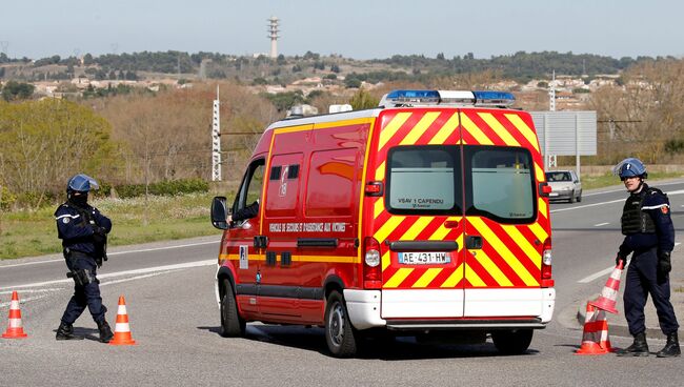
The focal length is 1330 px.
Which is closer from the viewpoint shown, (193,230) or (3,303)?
(3,303)

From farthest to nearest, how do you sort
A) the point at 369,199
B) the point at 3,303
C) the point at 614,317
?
1. the point at 3,303
2. the point at 614,317
3. the point at 369,199

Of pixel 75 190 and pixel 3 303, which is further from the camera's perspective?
pixel 3 303

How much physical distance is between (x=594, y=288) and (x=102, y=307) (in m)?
10.2

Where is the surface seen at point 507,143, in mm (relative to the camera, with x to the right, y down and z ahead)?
(1553, -468, 12477)

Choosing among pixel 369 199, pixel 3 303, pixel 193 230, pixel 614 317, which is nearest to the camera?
pixel 369 199

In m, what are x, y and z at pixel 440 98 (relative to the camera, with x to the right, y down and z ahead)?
(0.94, -0.91, 12.70)

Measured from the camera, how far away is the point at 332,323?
12625mm

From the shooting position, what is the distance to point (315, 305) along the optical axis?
13.1 metres

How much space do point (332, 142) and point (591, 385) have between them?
12.7ft

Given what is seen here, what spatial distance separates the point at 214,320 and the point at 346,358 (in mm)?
5436

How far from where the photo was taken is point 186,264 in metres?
28.3

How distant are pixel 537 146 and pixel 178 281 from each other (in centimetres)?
1257

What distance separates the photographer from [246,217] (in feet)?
48.1

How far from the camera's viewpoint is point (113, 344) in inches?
546

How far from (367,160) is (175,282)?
1232 cm

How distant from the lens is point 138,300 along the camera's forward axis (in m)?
20.6

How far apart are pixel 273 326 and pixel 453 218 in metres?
5.22

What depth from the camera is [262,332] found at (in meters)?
15.9

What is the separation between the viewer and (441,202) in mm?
12188

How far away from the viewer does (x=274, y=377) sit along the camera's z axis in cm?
1098

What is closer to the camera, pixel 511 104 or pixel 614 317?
pixel 511 104

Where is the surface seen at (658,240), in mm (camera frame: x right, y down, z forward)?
(2945, 436, 12398)
